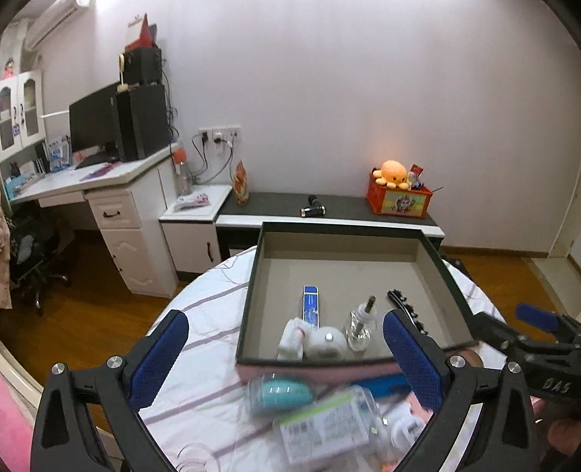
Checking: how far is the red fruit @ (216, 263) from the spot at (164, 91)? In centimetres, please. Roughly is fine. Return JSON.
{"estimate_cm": null}
How far is the spot at (365, 245) from me, looking through this camera? In centimetres, please. Roughly is fine. Return JSON.
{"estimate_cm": 39}
